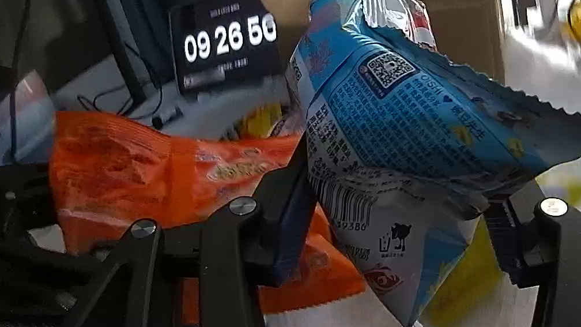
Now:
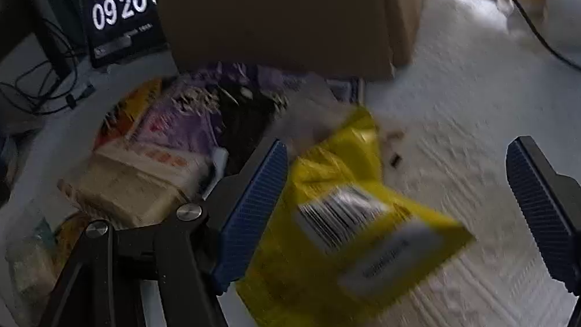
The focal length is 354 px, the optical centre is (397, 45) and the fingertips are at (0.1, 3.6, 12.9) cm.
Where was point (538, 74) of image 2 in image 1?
out of view
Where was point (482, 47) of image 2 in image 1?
[558, 84]
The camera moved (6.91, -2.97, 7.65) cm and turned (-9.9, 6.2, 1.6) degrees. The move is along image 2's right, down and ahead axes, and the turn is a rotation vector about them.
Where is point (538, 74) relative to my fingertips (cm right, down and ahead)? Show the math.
Match in image 1: out of view, so can't triangulate
Estimated depth ≈ 28.8 cm
Right of the camera ≈ 12.1 cm
Down from the camera ≈ 2.4 cm
Offset = (right, down, depth) − fingertips = (12.1, 2.4, 28.8) − (0.1, 3.6, 12.9) = (12.0, -1.2, 15.9) cm
Is that point where the fingertips would close? no
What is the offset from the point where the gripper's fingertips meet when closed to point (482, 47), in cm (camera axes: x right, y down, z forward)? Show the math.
Match in image 1: (558, 84)
Lens distortion: too large to triangulate
Estimated depth ≈ 33.2 cm
Right of the camera = (x − centre x) × depth / focal length = (482 − 397) × 33.2 / 354 = 8.0 cm
Down from the camera = (y − centre y) × depth / focal length = (47 − 45) × 33.2 / 354 = 0.2 cm
Offset = (right, down, depth) − fingertips = (8.0, 0.2, 33.2) − (0.1, 3.6, 12.9) = (7.9, -3.4, 20.3) cm
Is that point where the fingertips would close? no
